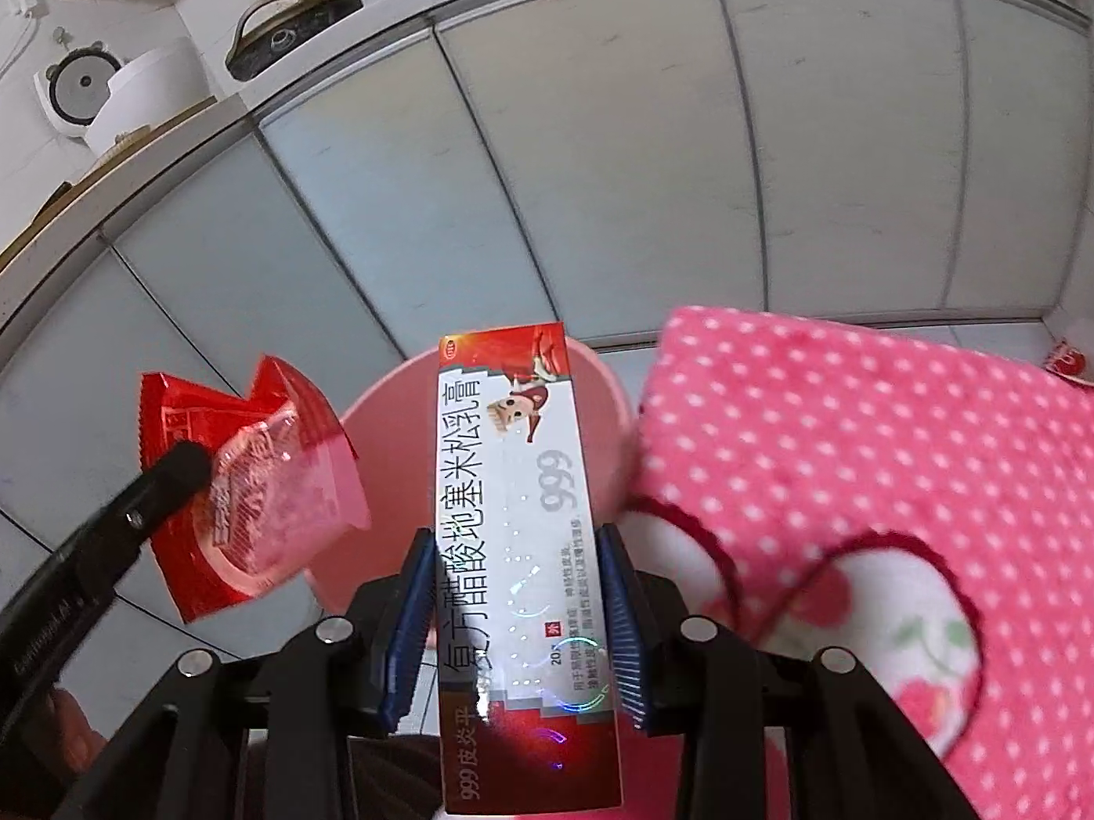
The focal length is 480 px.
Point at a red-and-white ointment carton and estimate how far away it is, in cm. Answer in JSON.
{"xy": [528, 738], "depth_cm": 8.7}
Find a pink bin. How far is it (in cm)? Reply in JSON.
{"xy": [389, 426], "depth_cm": 36.4}
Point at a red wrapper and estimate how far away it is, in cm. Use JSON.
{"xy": [285, 490], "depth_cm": 14.8}
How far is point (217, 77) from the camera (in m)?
0.690
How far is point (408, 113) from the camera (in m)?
0.628
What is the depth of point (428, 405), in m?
0.376
